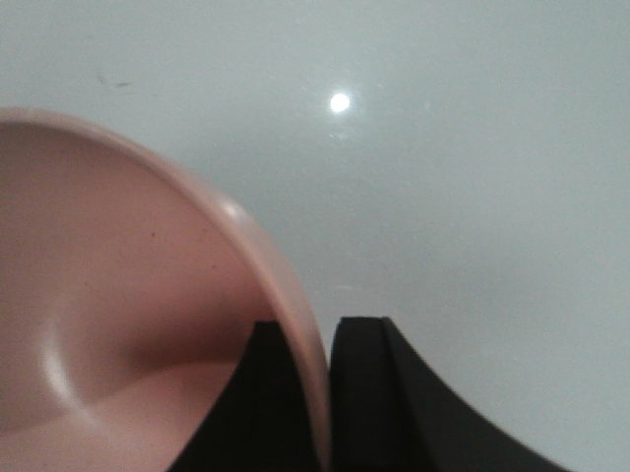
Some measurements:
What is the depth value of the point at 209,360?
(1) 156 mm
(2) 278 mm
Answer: (1)
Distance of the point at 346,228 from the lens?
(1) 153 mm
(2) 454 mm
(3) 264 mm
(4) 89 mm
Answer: (3)
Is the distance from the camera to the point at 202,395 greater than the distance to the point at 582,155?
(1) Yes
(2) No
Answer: (2)
